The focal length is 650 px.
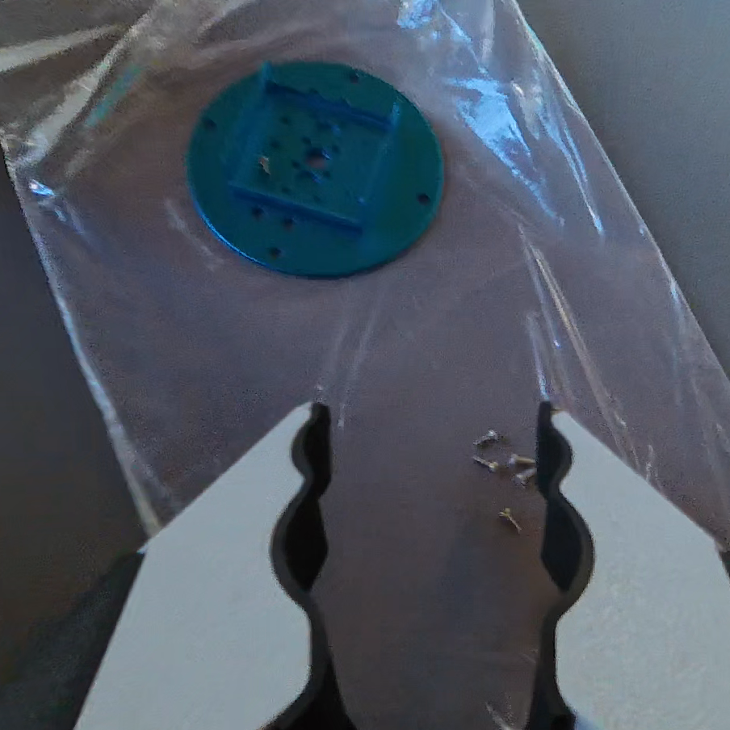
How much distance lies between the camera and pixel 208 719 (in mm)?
66

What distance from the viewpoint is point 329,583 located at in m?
0.170

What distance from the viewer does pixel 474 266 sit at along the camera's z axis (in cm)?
21.2

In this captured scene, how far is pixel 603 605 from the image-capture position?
7.6 centimetres

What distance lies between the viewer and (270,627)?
0.078 metres

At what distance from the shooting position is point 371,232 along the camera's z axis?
216 millimetres

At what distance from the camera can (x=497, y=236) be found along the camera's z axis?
0.217 meters

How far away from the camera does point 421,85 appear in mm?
241
